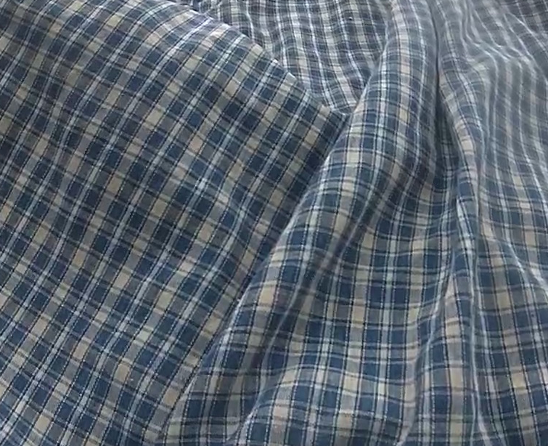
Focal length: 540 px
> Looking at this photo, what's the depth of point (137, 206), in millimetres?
182 mm.
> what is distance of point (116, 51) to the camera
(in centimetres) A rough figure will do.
19 cm.
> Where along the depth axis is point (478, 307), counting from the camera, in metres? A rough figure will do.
0.16 m.
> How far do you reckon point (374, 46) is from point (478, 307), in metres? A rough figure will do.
0.15 m.
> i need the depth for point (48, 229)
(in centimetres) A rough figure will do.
18 cm.
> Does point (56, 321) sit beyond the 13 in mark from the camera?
No.
